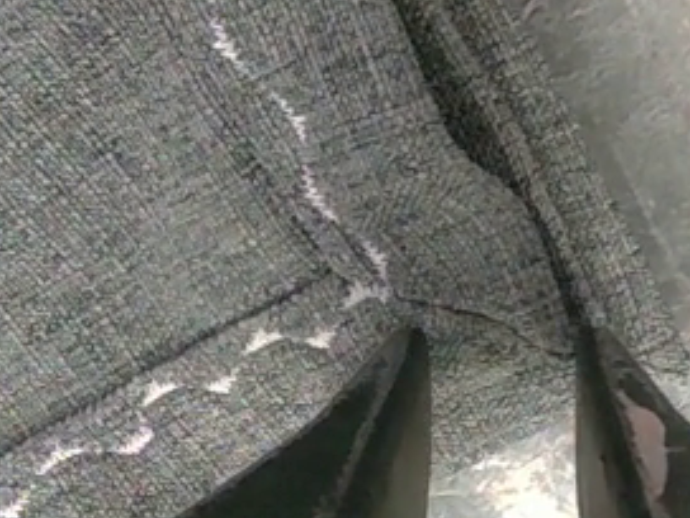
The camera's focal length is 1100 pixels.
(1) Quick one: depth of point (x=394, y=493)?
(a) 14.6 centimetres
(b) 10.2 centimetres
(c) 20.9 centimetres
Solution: (b) 10.2 centimetres
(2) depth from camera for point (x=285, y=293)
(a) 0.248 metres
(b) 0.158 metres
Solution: (b) 0.158 metres
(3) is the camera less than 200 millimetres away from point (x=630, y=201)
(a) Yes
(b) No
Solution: (a) Yes
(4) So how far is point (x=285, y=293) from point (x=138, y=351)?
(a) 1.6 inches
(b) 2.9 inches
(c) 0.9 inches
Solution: (c) 0.9 inches
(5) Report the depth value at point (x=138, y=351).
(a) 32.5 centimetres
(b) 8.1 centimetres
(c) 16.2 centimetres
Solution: (c) 16.2 centimetres
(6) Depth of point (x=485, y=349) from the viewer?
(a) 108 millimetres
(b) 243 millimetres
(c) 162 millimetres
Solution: (c) 162 millimetres
